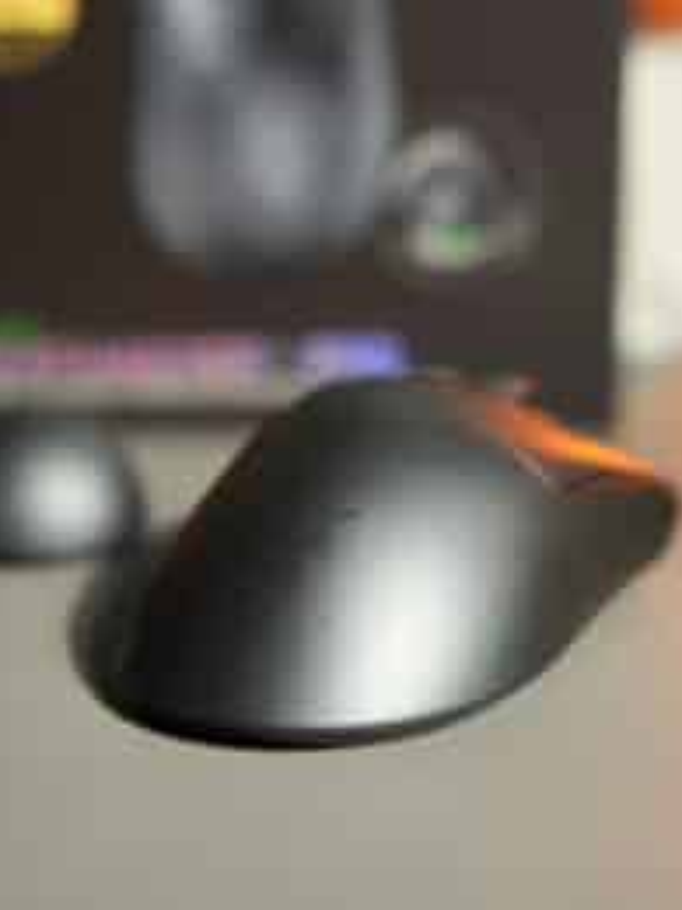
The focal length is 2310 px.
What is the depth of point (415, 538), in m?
0.398
